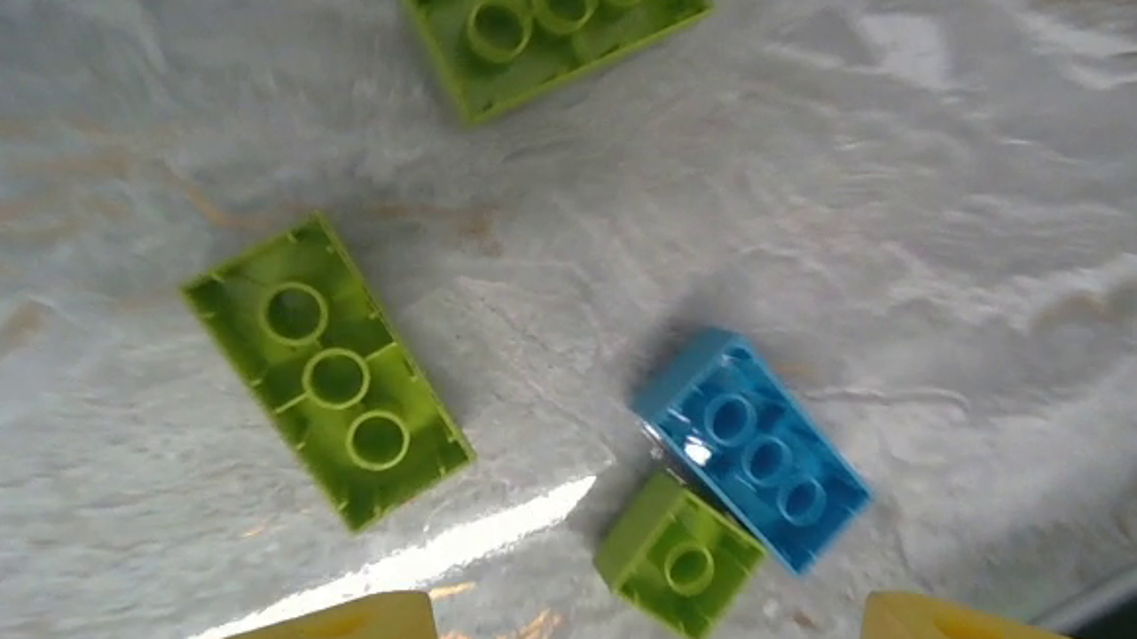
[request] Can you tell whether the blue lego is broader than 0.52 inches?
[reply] yes
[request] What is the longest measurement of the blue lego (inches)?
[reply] ~2.6 inches
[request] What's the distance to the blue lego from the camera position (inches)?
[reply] ~7.7 inches
